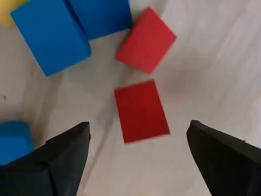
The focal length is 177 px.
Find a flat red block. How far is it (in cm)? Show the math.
Position in the image: (141, 111)
Endpoints: (134, 85), (147, 138)
Apparent span = √((147 − 134)² + (138 − 85)²) = 55 px
True span ≈ 4.0 cm
Distance from the camera = focal length × true span / apparent span = 177 × 4.0 / 55 = 12.9 cm
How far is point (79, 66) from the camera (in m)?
0.126
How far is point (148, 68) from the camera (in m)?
0.121
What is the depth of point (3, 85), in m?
0.130
